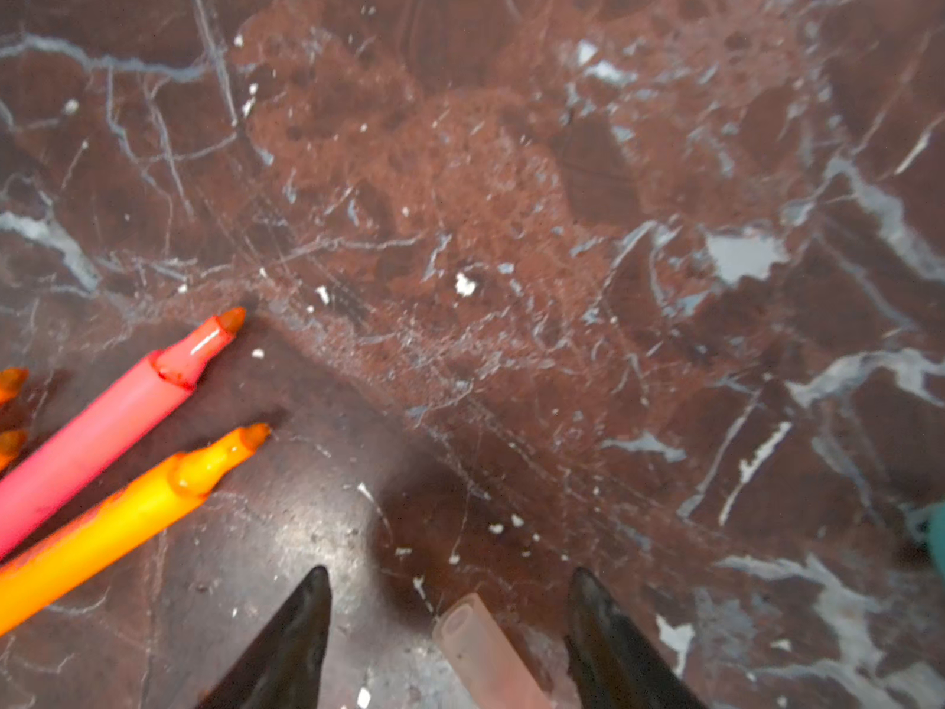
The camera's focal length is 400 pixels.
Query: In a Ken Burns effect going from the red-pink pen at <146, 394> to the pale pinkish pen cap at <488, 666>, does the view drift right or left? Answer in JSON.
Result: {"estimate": "right"}
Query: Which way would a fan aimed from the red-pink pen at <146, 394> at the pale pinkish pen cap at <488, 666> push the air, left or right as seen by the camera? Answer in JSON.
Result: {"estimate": "right"}
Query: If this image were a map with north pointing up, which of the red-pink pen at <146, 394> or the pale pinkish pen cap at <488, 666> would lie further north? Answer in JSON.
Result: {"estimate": "the red-pink pen"}
